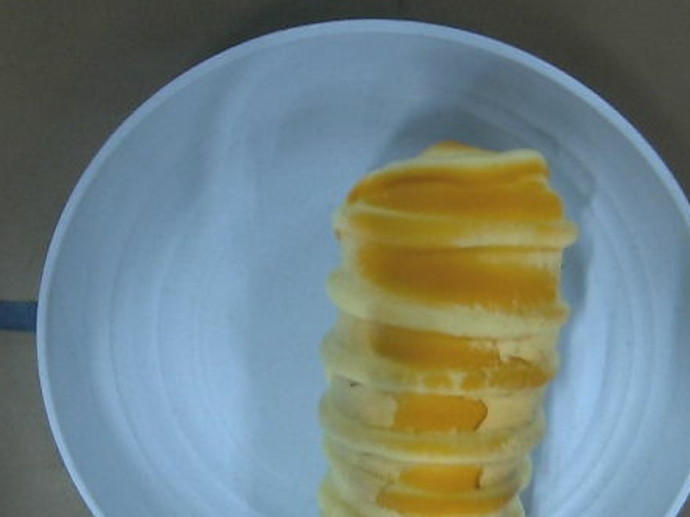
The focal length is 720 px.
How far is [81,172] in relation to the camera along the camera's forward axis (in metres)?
0.234

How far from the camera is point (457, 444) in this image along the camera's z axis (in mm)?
182

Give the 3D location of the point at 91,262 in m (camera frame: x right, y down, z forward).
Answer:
(-0.076, 0.001, 0.220)

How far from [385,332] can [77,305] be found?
3.93 inches

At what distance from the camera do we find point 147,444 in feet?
0.788

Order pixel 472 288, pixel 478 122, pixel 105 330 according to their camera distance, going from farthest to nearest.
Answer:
pixel 105 330 > pixel 478 122 > pixel 472 288

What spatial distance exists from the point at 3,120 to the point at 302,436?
0.138 m

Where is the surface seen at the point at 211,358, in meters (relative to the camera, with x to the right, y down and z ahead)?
(-0.044, 0.033, 0.239)

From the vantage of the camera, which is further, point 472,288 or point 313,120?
point 313,120

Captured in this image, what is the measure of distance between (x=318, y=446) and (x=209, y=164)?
99 millimetres

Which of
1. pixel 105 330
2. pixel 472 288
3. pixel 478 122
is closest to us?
pixel 472 288

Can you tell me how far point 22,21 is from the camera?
0.224 meters

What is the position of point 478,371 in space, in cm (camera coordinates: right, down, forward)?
(3.3, 2.8, 17.8)

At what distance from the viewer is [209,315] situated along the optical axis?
0.235 meters

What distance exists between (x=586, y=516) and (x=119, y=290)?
6.58 inches

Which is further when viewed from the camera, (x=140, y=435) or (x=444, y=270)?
(x=140, y=435)

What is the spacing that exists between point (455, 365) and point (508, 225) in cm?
3.7

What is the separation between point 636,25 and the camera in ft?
0.671

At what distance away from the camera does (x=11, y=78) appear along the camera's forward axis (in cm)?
22.8

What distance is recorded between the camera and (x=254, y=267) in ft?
0.757

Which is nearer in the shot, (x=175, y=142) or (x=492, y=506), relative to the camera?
(x=492, y=506)

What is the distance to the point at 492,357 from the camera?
0.178m

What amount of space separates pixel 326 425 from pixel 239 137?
3.41 inches
